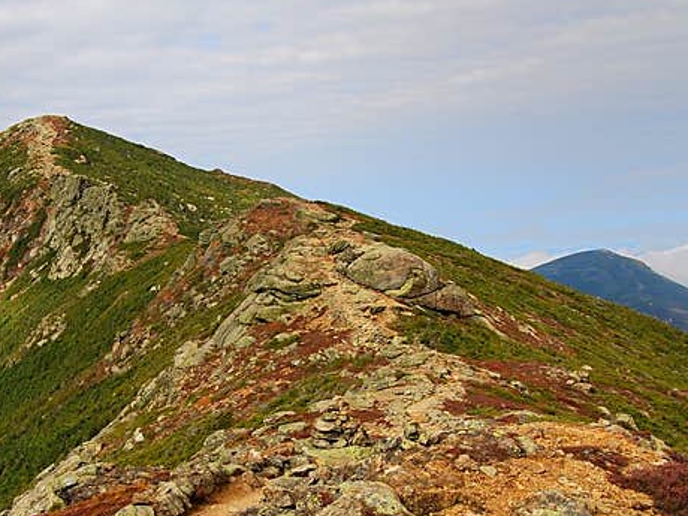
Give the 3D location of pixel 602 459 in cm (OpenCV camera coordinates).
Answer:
(936, 760, 2540)

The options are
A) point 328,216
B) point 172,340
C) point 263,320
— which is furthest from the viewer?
point 328,216

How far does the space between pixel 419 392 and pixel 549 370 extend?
1296cm

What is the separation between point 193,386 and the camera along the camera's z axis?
49.3 meters

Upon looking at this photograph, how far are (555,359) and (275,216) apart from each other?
122 ft

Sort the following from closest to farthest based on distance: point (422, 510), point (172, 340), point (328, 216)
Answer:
1. point (422, 510)
2. point (172, 340)
3. point (328, 216)

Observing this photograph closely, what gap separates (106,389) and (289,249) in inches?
999

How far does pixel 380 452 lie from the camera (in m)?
26.7

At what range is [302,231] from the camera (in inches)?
2844

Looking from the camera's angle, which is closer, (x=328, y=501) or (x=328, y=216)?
(x=328, y=501)

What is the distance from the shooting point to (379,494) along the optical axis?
19.6 metres

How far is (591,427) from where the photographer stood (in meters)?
30.6

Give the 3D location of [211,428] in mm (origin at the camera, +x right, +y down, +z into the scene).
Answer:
(-8150, 10548, 38625)

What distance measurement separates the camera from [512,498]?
21684 millimetres

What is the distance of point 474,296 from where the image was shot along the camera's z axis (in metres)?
63.5

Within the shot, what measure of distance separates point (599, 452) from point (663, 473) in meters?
2.72

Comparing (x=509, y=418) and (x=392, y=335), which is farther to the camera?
(x=392, y=335)

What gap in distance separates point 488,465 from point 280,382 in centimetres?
2050

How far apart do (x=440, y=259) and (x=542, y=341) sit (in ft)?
72.3

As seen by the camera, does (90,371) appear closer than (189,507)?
No

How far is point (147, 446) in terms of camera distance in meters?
41.9

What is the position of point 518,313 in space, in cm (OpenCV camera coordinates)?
(1604, 560, 6536)

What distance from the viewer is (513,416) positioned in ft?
103
